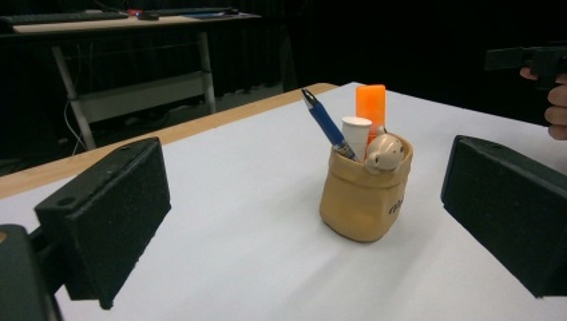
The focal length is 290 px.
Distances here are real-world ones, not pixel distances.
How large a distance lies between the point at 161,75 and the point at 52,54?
72.0 cm

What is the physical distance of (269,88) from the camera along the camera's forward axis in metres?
2.79

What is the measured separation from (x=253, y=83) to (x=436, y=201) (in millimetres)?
2529

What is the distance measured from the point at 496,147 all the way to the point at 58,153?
1950mm

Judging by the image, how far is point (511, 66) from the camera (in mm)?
364

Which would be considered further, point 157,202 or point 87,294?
point 157,202

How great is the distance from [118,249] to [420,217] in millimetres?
292

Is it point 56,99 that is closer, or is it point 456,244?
point 456,244

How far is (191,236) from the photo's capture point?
27.0 cm

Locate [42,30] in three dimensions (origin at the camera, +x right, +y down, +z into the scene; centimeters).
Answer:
(-82.5, -44.7, 99.0)

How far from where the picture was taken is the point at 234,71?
2505 mm

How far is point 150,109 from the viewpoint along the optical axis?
83.41 inches

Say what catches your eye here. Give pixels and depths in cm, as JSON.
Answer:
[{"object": "holder", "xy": [361, 194], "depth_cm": 24.2}, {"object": "pen", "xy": [324, 123], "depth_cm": 23.4}]

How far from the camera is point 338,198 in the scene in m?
0.26

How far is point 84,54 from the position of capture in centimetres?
161.9

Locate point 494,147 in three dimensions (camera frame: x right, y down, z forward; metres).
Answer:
(0.060, -0.003, 0.081)

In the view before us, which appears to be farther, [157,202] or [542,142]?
[542,142]

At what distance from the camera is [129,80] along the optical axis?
1.91 metres
